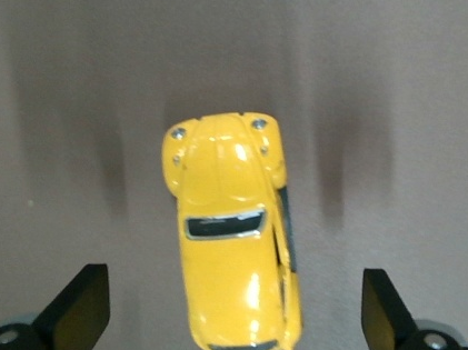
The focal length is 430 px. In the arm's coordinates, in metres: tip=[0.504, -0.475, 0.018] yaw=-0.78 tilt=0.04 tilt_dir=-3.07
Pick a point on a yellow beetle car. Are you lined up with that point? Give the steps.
Yellow beetle car: at (231, 237)
Spot straight below the gripper: (236, 292)
Offset right in the picture ≈ -0.001 m
Offset up in the picture ≈ 0.025 m
Picture right, in the arm's axes = (cos(yaw), sin(yaw)) = (cos(-0.78), sin(-0.78)) = (0.711, -0.703)
Picture up, in the arm's axes = (-sin(yaw), cos(yaw)) = (0.703, 0.711)
Move = offset right × picture right + offset up × picture up = -0.001 × (0.711, -0.703) + 0.025 × (0.703, 0.711) = (0.017, 0.018) m
Target = tip + move = (0.504, -0.475) + (0.017, 0.018) = (0.521, -0.457) m
Distance to move = √(0.017² + 0.018²) = 0.025 m
Lined up (within 0.02 m)? 0.025 ≥ 0.02, so no
